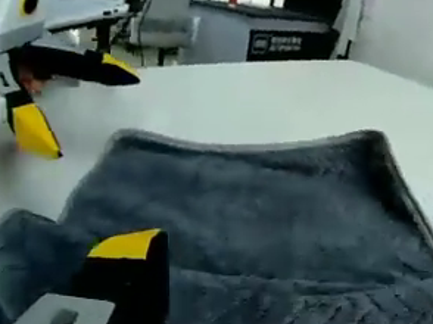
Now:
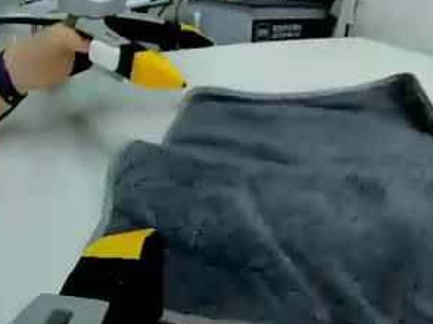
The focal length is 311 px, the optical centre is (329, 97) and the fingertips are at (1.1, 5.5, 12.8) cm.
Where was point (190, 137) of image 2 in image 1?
[94, 199]
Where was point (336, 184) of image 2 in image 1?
[227, 311]
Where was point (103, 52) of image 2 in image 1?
out of view
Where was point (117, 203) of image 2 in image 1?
out of view
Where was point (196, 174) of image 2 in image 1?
[62, 268]
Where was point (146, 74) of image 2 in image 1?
[26, 133]
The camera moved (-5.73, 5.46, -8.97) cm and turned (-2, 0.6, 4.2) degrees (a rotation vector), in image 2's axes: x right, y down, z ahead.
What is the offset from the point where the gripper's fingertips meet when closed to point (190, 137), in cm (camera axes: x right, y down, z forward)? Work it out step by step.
Same point in image 1: (94, 199)
Lens distortion: too large to triangulate
Depth by eye ≈ 28.5 cm
Right of the camera ≈ -13.8 cm
Down from the camera ≈ 4.0 cm
Offset = (right, down, depth) - fingertips = (-13.8, 4.0, 28.5) - (1.1, 5.5, 12.8) = (-14.9, -1.5, 15.7) cm
Between the fingers? no
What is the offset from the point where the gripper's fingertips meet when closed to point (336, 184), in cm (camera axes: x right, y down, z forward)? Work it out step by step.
Same point in image 1: (227, 311)
Lens distortion: too large to triangulate
Depth by eye ≈ 23.3 cm
Right of the camera ≈ 0.5 cm
Down from the camera ≈ 6.7 cm
Offset = (right, down, depth) - fingertips = (0.5, 6.7, 23.3) - (1.1, 5.5, 12.8) = (-0.6, 1.2, 10.5) cm
Between the fingers? no
